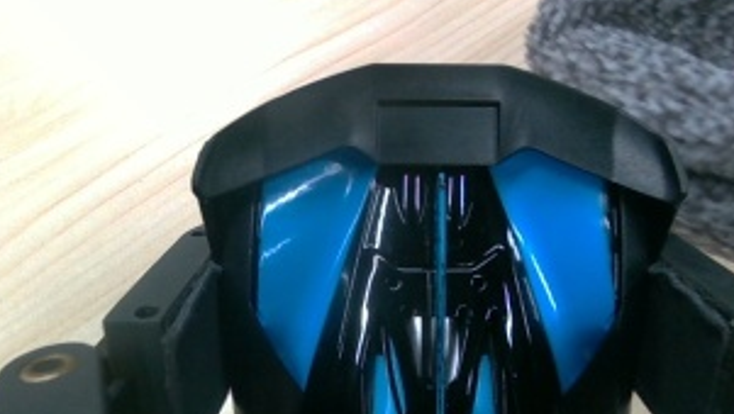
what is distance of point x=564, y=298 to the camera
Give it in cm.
Roughly 7.6 cm.
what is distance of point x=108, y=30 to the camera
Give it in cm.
Roughly 24.1 cm.
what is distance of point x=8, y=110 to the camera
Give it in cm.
Roughly 21.6 cm.
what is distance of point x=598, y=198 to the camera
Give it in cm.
Roughly 7.5 cm.
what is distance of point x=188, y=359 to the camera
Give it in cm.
Roughly 7.0 cm.
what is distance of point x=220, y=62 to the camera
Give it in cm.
Roughly 23.4 cm.
